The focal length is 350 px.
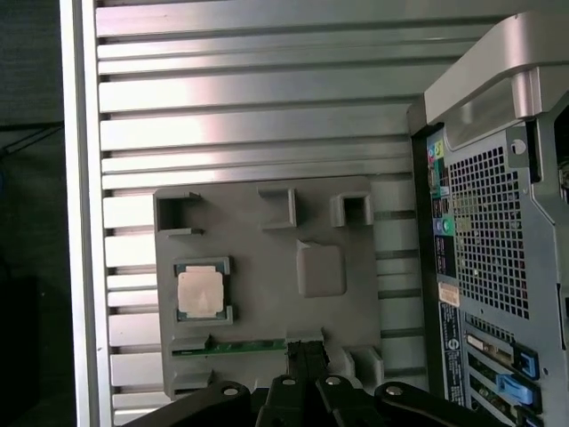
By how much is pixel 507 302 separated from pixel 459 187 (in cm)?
9.7

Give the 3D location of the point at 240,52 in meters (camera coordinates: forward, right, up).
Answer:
(0.364, -0.044, 0.170)

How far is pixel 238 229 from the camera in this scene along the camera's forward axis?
0.352m

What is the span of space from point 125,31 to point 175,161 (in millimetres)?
147

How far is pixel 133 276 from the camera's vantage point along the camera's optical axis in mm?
357

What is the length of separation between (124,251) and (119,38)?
0.222m

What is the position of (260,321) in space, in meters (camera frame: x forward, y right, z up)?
(0.349, -0.022, -0.103)

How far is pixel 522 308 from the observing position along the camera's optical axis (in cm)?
21.9

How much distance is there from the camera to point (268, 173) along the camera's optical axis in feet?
1.181

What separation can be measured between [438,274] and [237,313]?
198 millimetres

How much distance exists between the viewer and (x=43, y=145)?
1210 millimetres

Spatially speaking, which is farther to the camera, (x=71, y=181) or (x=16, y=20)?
(x=16, y=20)

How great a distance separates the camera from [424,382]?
354 mm

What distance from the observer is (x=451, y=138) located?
0.297 meters

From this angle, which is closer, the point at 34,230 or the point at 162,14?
the point at 162,14

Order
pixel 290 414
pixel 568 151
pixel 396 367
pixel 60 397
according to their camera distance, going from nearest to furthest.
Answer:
pixel 290 414 → pixel 568 151 → pixel 396 367 → pixel 60 397

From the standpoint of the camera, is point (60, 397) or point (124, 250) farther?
point (60, 397)

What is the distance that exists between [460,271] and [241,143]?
236 millimetres

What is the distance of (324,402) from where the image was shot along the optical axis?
4.02 inches

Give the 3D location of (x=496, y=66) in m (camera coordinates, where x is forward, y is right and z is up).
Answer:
(0.205, 0.126, 0.089)

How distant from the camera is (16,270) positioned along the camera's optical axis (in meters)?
1.185

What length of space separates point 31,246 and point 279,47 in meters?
1.220

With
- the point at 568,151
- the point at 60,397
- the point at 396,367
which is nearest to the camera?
the point at 568,151
